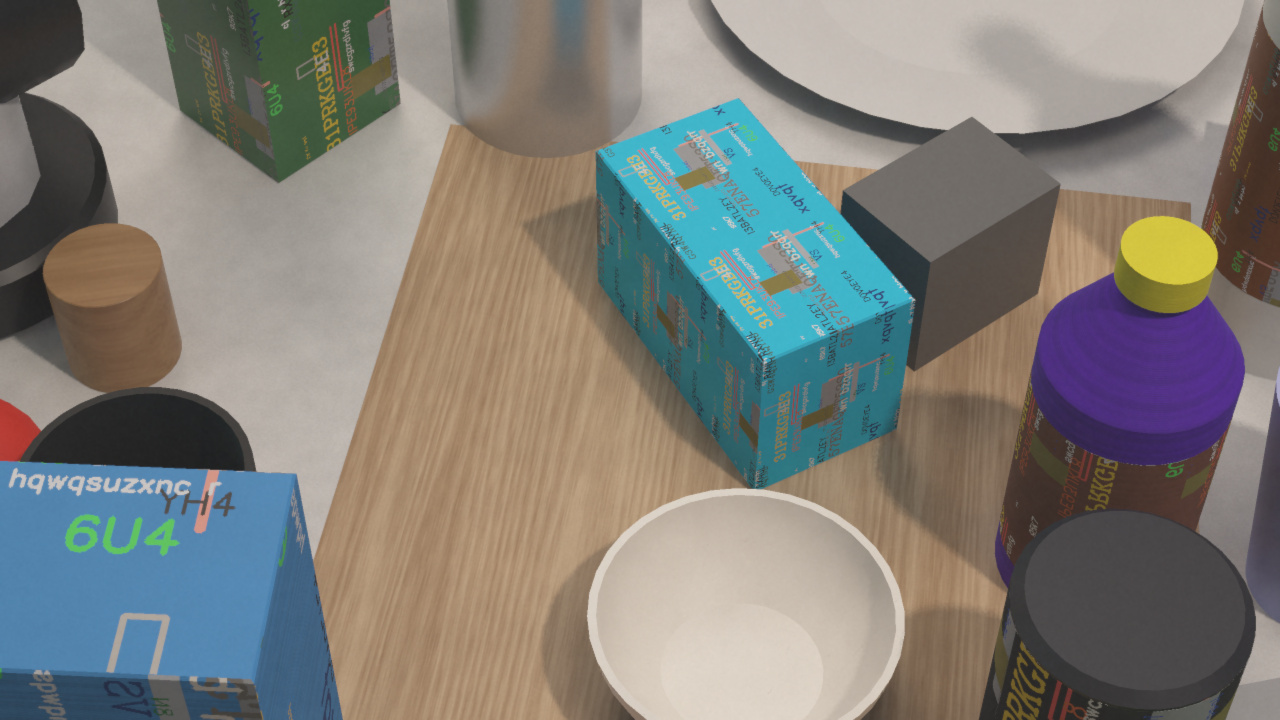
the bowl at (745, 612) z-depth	77 cm
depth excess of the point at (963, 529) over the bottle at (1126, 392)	12 cm
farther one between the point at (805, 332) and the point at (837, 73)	The point at (837, 73)
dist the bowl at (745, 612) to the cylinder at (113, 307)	26 cm
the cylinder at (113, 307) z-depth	81 cm
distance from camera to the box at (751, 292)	78 cm
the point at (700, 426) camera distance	83 cm
